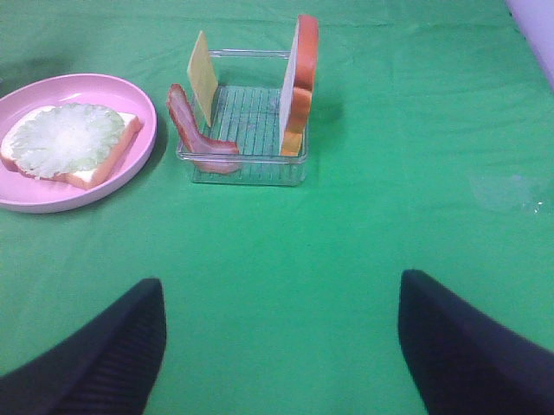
> Operator check: the pink plate located at (22, 194) left or right of TCP? Format: JSON
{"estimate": "left"}
> teleop check: sideways distance from claw to the bacon strip located at (196, 143)? (Unit: centimetres) Format: JSON Positive means left.
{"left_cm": 7.7}
> What's the along-axis gap between the gripper tips and the bacon strip located at (196, 143)? (Unit: centimetres) Format: JSON
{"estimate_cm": 34.4}
> Does the TCP fall short of the pink plate located at (22, 194) after 60 centimeters along its heading? Format: JSON
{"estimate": false}
